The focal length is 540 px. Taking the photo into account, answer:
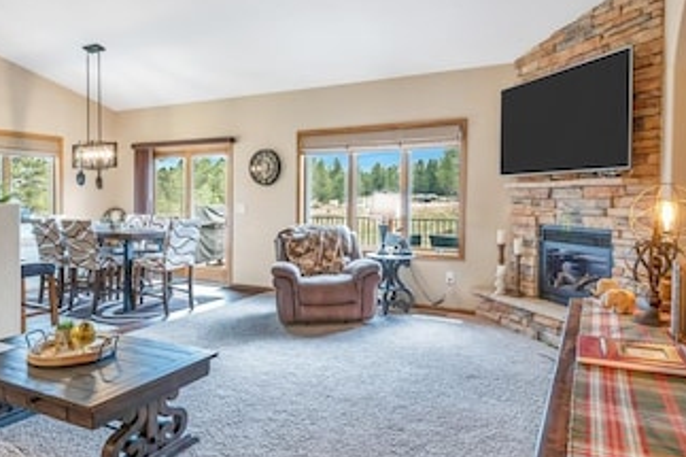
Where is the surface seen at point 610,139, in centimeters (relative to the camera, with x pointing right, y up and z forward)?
(201, 69, 404)

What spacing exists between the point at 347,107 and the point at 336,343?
2866mm

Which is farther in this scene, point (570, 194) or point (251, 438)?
point (570, 194)

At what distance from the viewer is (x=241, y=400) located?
343 cm

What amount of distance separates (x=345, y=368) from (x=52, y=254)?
3.60 metres

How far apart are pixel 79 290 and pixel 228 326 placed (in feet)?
9.22

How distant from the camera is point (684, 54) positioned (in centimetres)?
318

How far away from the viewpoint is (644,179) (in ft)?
13.0

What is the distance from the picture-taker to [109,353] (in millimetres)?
2833

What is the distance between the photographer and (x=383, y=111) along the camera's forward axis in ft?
19.8

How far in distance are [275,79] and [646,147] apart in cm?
405

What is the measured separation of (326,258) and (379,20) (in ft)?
8.01

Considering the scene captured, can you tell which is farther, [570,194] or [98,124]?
[98,124]

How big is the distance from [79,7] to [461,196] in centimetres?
433

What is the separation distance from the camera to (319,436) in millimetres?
2969

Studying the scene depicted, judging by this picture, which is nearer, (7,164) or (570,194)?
(570,194)

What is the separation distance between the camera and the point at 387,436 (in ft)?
9.79

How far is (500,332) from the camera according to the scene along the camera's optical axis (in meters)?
5.02

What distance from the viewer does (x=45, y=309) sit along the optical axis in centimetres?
579

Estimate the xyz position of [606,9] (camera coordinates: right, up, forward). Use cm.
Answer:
(209, 176, 416)

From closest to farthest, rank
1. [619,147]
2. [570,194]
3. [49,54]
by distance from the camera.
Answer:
1. [619,147]
2. [570,194]
3. [49,54]

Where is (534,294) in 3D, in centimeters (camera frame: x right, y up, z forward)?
(177, -58, 516)

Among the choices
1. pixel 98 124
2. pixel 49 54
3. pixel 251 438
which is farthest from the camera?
pixel 98 124
